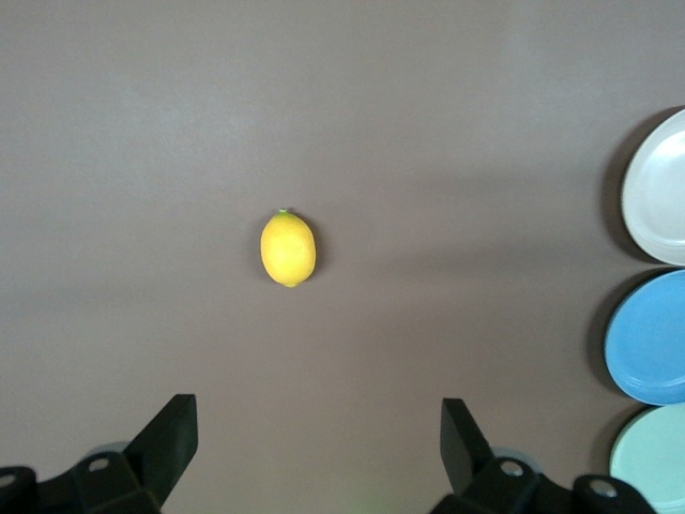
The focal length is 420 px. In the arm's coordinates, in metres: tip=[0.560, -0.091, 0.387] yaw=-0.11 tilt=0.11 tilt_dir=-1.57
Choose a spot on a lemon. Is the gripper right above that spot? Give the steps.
Lemon: pixel (288, 250)
Going straight down, the gripper lands at: (333, 253)
Gap right in the picture ≈ -0.050 m
Gap up in the picture ≈ 0.015 m
Picture right, in the arm's axes = (cos(yaw), sin(yaw)) = (cos(-0.11), sin(-0.11)) = (0.994, -0.110)
Picture up, in the arm's axes = (-sin(yaw), cos(yaw)) = (0.110, 0.994)
Move = gap right × picture right + gap up × picture up = -0.050 × (0.994, -0.110) + 0.015 × (0.110, 0.994) = (-0.048, 0.020) m
New position = tip + move = (0.560, -0.091) + (-0.048, 0.020) = (0.512, -0.071) m
Distance to move = √((-0.048)² + 0.020²) = 0.052 m
Lined up (within 0.02 m)? 0.052 ≥ 0.02, so no
